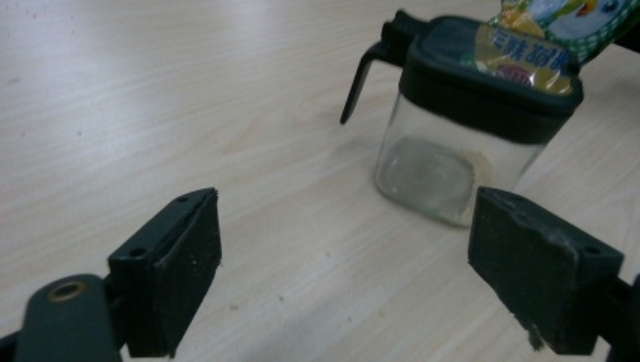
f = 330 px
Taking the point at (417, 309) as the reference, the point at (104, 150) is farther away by 4.8 centimeters.
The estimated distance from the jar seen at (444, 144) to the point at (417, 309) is 8.3 centimeters.
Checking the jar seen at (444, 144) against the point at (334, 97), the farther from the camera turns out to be the point at (334, 97).
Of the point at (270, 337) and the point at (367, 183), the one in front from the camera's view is the point at (270, 337).
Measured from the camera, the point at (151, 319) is 6.4 centimeters away.
